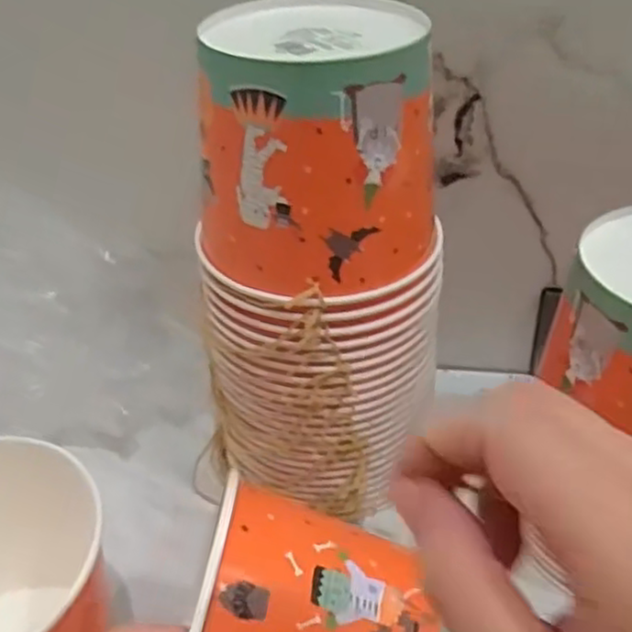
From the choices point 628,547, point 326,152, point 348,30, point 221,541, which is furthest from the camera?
point 348,30

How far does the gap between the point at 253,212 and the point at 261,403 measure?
0.439ft

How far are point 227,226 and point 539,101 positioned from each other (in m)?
0.254

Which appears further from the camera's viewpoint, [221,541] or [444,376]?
[444,376]

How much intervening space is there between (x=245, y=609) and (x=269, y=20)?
0.316m

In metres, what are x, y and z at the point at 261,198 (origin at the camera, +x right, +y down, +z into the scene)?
(-0.030, -0.064, 0.394)

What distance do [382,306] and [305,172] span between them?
9.9 centimetres

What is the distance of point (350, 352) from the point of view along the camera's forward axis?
438mm

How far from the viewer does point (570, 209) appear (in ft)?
1.824

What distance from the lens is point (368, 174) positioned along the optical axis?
387 millimetres

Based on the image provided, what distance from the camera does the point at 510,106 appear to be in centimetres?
52.4

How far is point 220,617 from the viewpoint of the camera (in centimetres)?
28.8

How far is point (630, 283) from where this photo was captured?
1.271 feet

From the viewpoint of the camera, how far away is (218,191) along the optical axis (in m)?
0.411

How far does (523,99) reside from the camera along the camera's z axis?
20.47 inches

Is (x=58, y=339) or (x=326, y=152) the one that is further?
(x=58, y=339)

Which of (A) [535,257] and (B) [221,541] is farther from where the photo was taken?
(A) [535,257]

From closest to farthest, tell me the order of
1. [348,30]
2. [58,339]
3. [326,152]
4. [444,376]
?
[326,152], [348,30], [58,339], [444,376]

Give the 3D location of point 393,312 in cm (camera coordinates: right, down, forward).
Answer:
(4.7, -0.2, 44.0)

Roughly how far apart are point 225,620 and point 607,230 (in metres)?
0.307

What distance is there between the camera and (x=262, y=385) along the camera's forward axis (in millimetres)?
463

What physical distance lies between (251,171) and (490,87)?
8.83 inches

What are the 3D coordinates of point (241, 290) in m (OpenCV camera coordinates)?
(-0.045, -0.015, 0.429)
